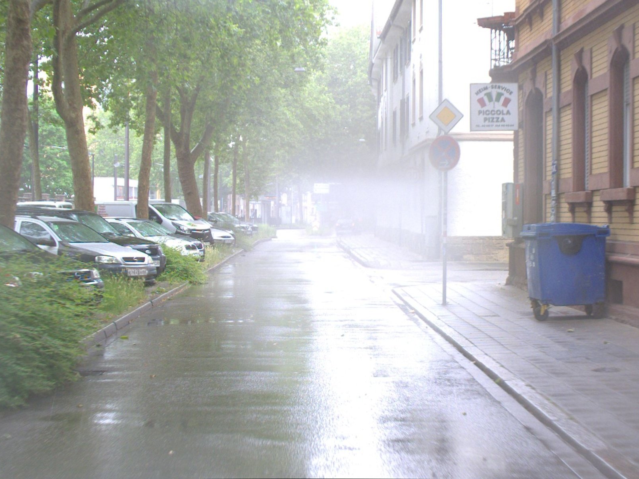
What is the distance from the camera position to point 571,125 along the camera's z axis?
22.4 metres

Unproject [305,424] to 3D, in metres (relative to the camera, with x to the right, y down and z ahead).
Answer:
(-0.11, 1.36, 10.12)

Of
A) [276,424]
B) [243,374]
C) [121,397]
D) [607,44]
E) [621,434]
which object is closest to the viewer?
[621,434]

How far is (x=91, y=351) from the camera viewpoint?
1354 centimetres

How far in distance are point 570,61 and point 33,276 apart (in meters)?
11.8

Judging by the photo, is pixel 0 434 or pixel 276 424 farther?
pixel 276 424

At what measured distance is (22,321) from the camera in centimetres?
1160

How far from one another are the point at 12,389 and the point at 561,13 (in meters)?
14.8

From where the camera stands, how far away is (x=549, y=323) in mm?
18645

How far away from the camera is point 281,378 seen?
12.9 meters

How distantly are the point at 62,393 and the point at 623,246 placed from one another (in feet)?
31.1

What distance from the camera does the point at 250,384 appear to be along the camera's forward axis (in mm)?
12278

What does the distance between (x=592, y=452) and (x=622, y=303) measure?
10.3 metres

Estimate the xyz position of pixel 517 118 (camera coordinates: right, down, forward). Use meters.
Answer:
(3.73, -2.26, 25.75)

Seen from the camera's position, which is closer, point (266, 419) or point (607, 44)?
point (266, 419)

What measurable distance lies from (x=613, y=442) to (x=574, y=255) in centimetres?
967

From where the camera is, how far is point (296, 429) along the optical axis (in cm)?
996

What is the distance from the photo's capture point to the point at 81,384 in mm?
12611

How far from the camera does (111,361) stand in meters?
14.6

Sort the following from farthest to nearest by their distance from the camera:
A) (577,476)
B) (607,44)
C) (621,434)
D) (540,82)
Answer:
(540,82) → (607,44) → (621,434) → (577,476)

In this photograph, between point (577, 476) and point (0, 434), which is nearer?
point (577, 476)

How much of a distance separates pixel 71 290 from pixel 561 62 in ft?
37.6

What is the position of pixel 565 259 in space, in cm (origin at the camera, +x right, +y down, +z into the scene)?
(330, 27, 1843)
